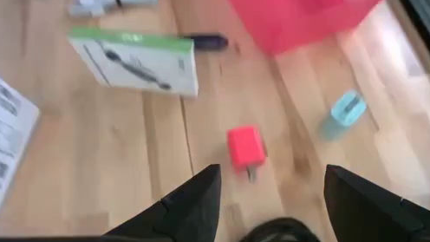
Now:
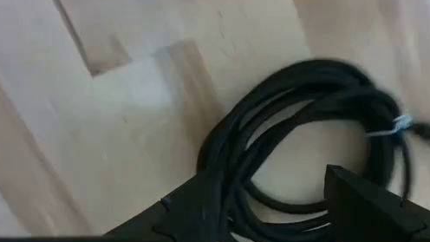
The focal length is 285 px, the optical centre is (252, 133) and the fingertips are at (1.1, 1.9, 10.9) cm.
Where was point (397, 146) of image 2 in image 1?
out of view
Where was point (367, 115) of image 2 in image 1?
out of view
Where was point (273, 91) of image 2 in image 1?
[264, 227]
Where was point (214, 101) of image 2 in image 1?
[243, 231]
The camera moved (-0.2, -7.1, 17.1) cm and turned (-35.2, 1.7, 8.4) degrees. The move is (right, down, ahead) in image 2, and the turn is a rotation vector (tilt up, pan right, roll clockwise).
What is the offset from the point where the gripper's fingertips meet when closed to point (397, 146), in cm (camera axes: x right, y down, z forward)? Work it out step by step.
In image 1: out of view, so can't triangulate
Depth ~ 13.3 cm
Right of the camera = (x - centre x) * depth / focal length = (397 - 252) * 13.3 / 285 = 6.8 cm
Down from the camera = (y - centre y) * depth / focal length = (146 - 133) * 13.3 / 285 = 0.6 cm
Offset = (right, down, depth) - fingertips = (6.8, 0.6, 13.3) - (1.1, 1.9, 10.9) = (5.7, -1.3, 2.4) cm
Between the fingers? no
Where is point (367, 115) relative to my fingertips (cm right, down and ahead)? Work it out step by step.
In image 1: out of view, so can't triangulate
Depth ~ 12.6 cm
Right of the camera = (x - centre x) * depth / focal length = (367 - 252) * 12.6 / 285 = 5.1 cm
Down from the camera = (y - centre y) * depth / focal length = (115 - 133) * 12.6 / 285 = -0.8 cm
Offset = (right, down, depth) - fingertips = (5.1, -0.8, 12.6) - (1.1, 1.9, 10.9) = (4.0, -2.7, 1.7) cm
Between the fingers? no
